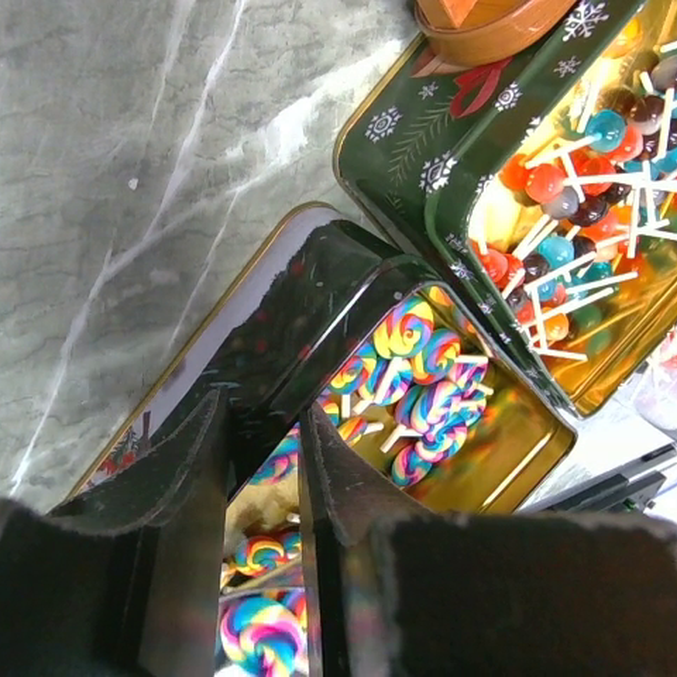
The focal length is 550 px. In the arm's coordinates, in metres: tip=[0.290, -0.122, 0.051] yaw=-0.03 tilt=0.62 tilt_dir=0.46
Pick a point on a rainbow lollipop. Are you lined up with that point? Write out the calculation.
Rainbow lollipop: at (261, 635)
Going straight down, the gripper lands at: (229, 363)
Offset right in the picture ≈ -0.001 m
Offset up in the picture ≈ -0.133 m
Picture right, in the arm's axes = (cos(yaw), sin(yaw)) = (cos(-0.03), sin(-0.03)) = (1.000, -0.030)
Picture up, in the arm's axes = (-sin(yaw), cos(yaw)) = (0.030, 1.000)
Move = offset right · picture right + offset up · picture up = -0.001 · (1.000, -0.030) + (-0.133) · (0.030, 1.000) = (-0.005, -0.133) m
Target = tip + move = (0.290, -0.122) + (-0.005, -0.133) = (0.285, -0.255) m
Length of the move = √((-0.005)² + (-0.133)²) = 0.133 m
Lined up (within 0.02 m)? 0.133 ≥ 0.02, so no
